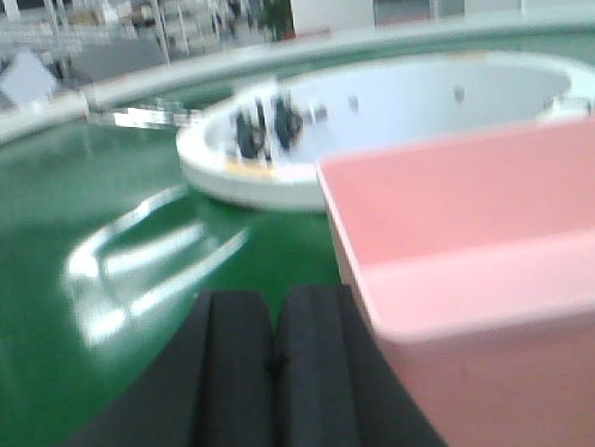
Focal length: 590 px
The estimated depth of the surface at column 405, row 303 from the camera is 0.45 m.
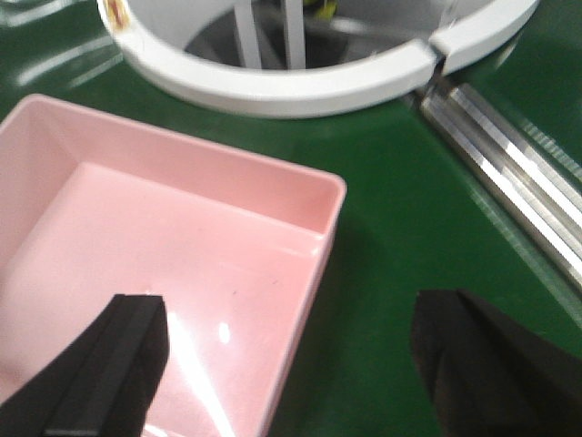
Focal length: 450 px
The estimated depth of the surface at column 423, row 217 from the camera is 0.46 m.
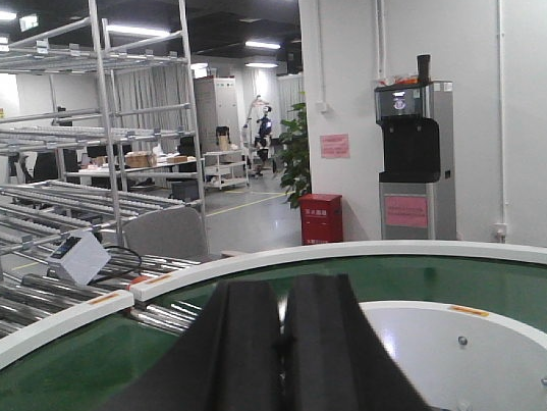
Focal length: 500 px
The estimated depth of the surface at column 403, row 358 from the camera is 1.12 m.
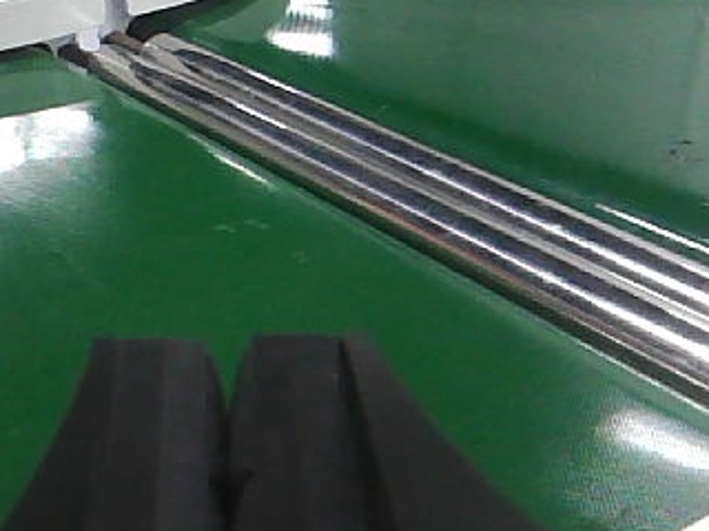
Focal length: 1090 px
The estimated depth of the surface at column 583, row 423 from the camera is 0.38 m.
